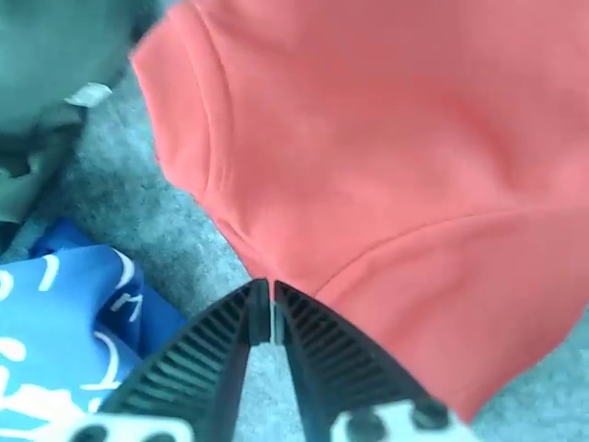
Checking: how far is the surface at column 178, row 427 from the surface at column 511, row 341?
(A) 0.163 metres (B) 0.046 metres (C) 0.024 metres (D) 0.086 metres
A
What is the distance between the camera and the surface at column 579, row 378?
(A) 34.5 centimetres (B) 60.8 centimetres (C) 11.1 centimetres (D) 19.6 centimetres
D
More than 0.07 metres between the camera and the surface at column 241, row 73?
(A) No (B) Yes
B
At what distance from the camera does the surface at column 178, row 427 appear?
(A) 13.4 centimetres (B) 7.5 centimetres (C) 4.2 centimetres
B
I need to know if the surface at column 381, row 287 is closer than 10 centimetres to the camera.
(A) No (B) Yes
A
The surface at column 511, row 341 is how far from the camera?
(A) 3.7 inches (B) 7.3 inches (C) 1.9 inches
B
